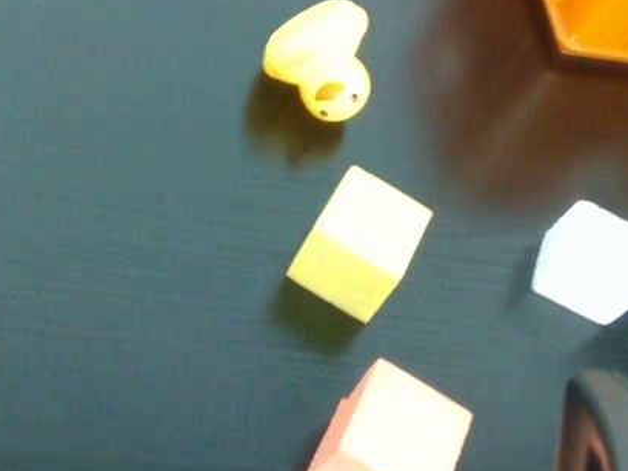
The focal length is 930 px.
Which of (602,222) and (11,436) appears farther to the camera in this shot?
(602,222)

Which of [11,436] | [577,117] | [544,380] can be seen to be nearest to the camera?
[11,436]

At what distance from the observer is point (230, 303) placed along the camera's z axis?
349mm

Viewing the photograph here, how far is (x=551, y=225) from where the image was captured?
42.6 centimetres

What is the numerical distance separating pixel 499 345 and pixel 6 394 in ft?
0.625

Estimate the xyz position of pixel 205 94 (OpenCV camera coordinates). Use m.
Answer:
(-0.047, -0.062, 0.402)

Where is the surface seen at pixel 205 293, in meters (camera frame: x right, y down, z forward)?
(-0.041, 0.022, 0.348)

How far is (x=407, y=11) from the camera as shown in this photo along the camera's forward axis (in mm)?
477

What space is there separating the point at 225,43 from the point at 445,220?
0.129 metres

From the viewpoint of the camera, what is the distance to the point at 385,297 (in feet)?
1.221

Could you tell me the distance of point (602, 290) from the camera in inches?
15.04

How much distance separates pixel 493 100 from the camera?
1.510 feet

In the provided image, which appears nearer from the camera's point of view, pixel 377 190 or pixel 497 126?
pixel 377 190

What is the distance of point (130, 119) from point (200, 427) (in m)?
0.135

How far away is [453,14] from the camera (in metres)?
0.488

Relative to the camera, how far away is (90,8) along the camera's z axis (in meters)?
0.409

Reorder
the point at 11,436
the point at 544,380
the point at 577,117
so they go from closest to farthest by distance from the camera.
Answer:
the point at 11,436, the point at 544,380, the point at 577,117

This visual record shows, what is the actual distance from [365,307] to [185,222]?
0.077 metres

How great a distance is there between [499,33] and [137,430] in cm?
29.4

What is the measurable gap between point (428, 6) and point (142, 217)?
21.2cm

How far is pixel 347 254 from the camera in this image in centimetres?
33.7

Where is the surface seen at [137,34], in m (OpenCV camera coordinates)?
(-0.078, -0.090, 0.409)
